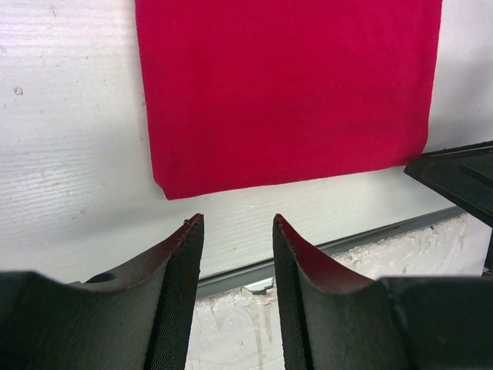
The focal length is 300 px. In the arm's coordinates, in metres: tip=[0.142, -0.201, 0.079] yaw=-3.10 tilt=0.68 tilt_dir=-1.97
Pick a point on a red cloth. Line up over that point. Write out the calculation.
Red cloth: at (269, 92)
Where the gripper would land: (204, 197)
Gap right in the image ≈ 0.045 m
Gap up in the image ≈ 0.073 m
Image right, in the arm's axes = (cos(yaw), sin(yaw)) = (cos(-3.10), sin(-3.10)) = (-0.999, -0.042)
Image up, in the arm's axes = (-sin(yaw), cos(yaw)) = (0.042, -0.999)
Move = gap right × image right + gap up × image up = 0.045 × (-0.999, -0.042) + 0.073 × (0.042, -0.999) = (-0.042, -0.075) m
Goal = tip + move = (0.142, -0.201) + (-0.042, -0.075) = (0.100, -0.276) m
Distance to move = √((-0.042)² + (-0.075)²) = 0.086 m
Lined up before the move (within 0.02 m)? 0.086 ≥ 0.02, so no
